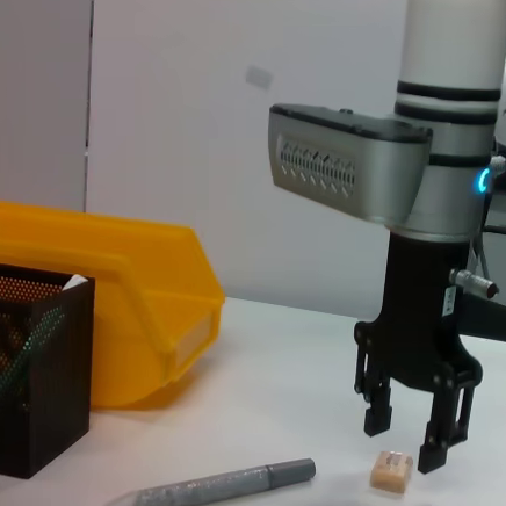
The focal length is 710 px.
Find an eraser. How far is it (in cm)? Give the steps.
Pixel: (390, 470)
Edge pixels: (373, 466), (410, 476)
Span in the image = √((410 - 373)² + (476 - 466)²) = 38 px
Real span ≈ 2.5 cm
Distance = focal length · real span / span in the image = 710 · 2.5 / 38 = 46.7 cm
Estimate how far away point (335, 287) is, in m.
0.880
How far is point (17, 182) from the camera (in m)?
0.732
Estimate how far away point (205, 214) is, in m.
0.863
